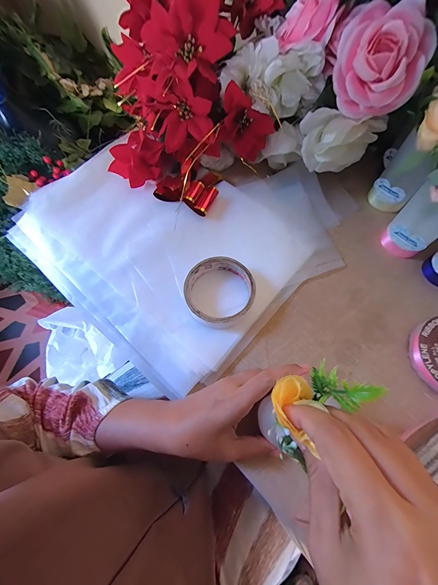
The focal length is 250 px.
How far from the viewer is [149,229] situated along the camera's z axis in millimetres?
355

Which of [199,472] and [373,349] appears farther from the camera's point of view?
[199,472]

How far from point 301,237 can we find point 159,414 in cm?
28.9

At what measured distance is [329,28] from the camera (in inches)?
11.57

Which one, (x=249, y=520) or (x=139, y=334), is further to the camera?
(x=249, y=520)

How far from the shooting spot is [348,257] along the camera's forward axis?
0.351m

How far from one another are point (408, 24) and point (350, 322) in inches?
11.97

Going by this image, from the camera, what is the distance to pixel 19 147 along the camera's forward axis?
2.132 feet

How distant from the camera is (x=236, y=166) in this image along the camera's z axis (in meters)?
0.414

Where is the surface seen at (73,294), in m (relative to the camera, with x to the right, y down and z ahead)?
(-0.193, 0.003, 0.332)

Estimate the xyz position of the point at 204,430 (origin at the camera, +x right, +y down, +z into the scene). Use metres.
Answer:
(-0.013, 0.124, 0.226)

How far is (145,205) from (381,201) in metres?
0.355

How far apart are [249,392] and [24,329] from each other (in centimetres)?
95.3

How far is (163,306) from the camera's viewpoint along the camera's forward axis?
1.033 feet

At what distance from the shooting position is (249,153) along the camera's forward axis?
1.205 feet

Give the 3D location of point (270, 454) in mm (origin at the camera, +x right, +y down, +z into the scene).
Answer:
(52, 164, 255)

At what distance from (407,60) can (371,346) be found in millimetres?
304

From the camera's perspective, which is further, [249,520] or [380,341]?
[249,520]

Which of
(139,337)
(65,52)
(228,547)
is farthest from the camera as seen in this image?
(65,52)

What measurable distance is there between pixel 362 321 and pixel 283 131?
0.286m

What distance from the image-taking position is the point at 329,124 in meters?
0.331

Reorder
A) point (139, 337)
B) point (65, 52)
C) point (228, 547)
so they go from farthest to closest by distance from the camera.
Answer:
point (65, 52) → point (228, 547) → point (139, 337)

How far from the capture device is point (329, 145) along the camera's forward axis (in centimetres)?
31.6
